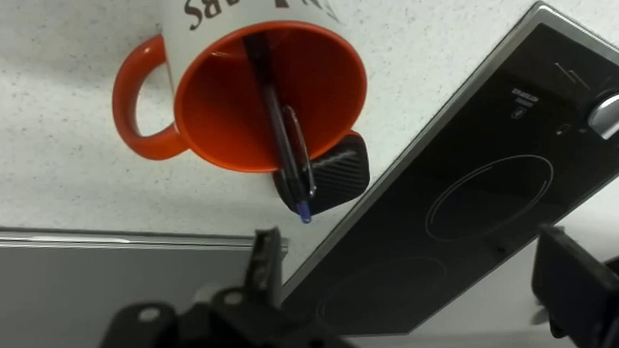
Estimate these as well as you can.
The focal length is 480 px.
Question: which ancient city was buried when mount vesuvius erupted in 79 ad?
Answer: pompeii

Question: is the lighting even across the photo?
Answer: no, the upper part is bright while the bottom edge and gripper are quite dark.

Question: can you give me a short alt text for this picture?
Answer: a mug lying on its side with a pen in it, on a speckled counter beside a black cooktop.

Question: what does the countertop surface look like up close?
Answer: it's pale with lots of tiny speckles all over it.

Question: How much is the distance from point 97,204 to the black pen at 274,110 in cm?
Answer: 20.7 cm.

